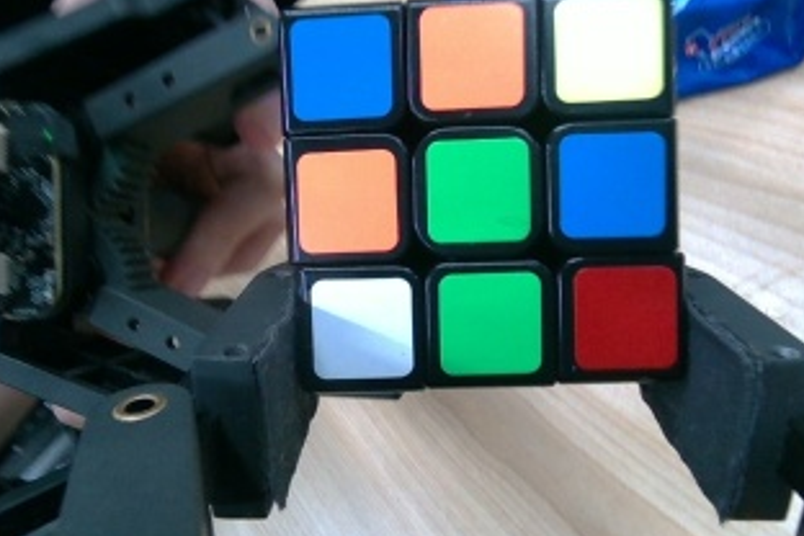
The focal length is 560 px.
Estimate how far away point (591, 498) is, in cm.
17.5
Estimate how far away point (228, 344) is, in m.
0.070
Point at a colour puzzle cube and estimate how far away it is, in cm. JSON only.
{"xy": [480, 124], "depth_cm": 8.0}
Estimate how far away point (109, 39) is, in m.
0.121
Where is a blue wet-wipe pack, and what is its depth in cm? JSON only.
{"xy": [756, 1], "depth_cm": 19.9}
